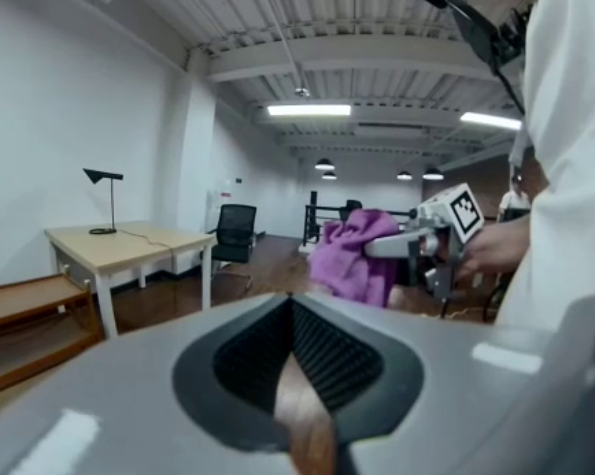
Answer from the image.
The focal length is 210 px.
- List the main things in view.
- Purple cloth, gripper, table, black lamp, office chair, ceiling lights
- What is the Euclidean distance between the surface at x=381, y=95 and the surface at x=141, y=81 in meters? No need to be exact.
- 3.5 metres
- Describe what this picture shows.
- A gripper device held by a person grasps a purple cloth in a large room with a wooden-topped table, a desk lamp and a black office chair.
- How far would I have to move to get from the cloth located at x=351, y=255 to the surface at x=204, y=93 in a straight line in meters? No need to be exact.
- 2.7 metres
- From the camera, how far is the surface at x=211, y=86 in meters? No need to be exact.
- 2.0 metres
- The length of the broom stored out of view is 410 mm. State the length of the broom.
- The broom is 410 mm long.
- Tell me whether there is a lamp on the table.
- Yes, a black lamp stands on the table.
